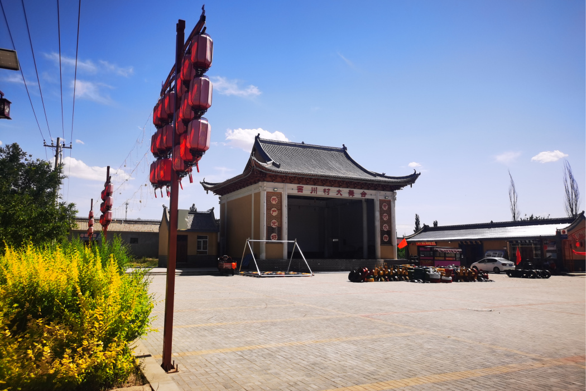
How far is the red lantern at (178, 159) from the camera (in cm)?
566.0
